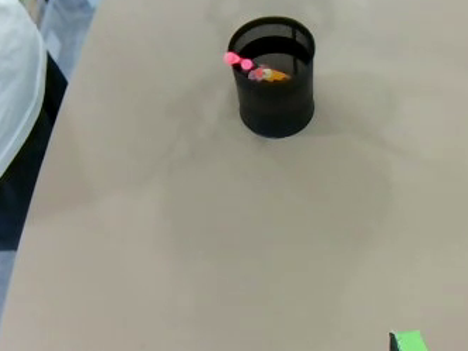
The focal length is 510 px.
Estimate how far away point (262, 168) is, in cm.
52.8
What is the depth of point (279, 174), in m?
0.524
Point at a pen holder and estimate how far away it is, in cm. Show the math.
Pixel: (275, 109)
Edges: (272, 17), (272, 137)
Apparent span = 137 - 17 = 120 px
Actual span ~ 12.4 cm
Distance = focal length * actual span / apparent span = 510 * 12.4 / 120 = 52.7 cm
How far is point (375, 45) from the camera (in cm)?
57.3
